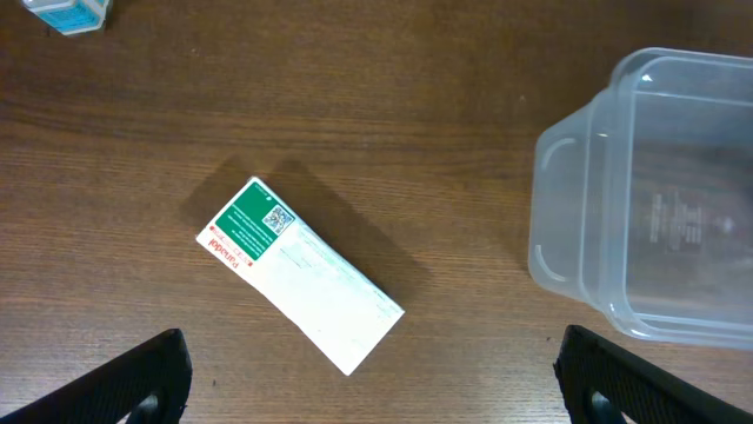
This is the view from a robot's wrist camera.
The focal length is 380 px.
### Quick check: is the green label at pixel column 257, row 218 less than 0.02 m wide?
no

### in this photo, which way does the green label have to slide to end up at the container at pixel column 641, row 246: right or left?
right

